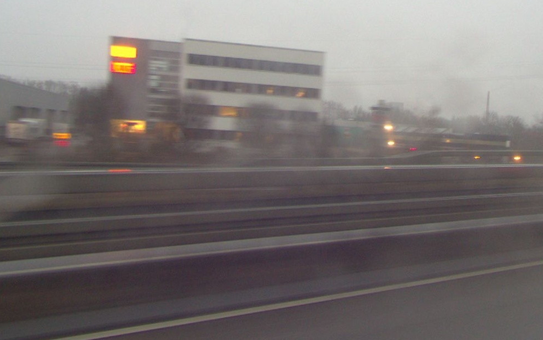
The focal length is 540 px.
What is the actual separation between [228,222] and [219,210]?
0.60 ft

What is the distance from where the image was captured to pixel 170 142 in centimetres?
3031

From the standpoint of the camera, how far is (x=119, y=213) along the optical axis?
5.48 m

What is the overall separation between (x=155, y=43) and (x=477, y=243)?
7610 cm

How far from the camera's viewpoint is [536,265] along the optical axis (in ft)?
21.4

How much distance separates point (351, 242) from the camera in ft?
22.4

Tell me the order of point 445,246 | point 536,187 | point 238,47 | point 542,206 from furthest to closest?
1. point 238,47
2. point 536,187
3. point 542,206
4. point 445,246

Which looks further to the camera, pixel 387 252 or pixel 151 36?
pixel 151 36

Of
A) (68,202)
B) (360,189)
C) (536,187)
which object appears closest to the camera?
(68,202)

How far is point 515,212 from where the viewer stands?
8.64 meters

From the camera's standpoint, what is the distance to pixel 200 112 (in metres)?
49.0

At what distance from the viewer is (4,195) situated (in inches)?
200

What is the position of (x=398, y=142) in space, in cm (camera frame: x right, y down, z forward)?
(952, -201, 4009)

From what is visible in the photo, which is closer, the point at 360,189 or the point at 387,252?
the point at 387,252

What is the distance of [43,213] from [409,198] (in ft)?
14.5

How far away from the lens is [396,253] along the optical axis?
267 inches

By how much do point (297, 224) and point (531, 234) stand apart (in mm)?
4084

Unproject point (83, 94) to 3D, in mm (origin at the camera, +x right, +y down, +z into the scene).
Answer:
(-15099, -5899, 44141)

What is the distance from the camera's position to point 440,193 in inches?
292

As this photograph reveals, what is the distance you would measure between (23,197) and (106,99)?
42.1 meters

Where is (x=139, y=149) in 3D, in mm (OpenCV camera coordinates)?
(-6817, -1026, 28477)

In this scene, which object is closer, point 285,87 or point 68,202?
point 68,202

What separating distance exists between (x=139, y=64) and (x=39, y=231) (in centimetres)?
7672
